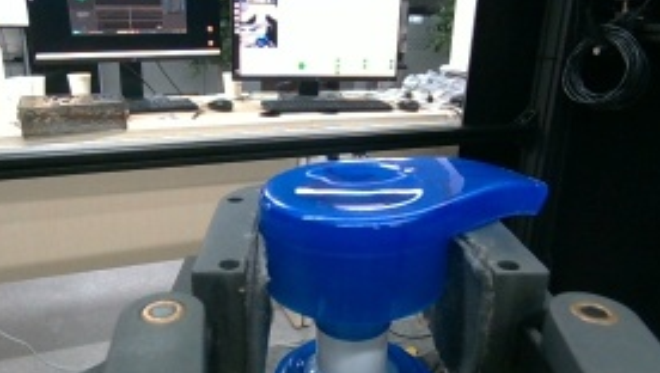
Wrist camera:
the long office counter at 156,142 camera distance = 1.0 metres
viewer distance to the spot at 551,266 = 1.4 metres
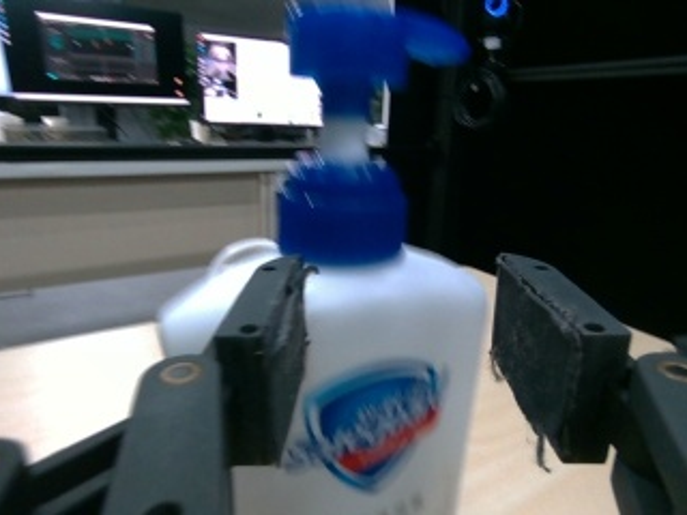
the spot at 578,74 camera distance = 1.2 metres
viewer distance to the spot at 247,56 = 1.9 metres
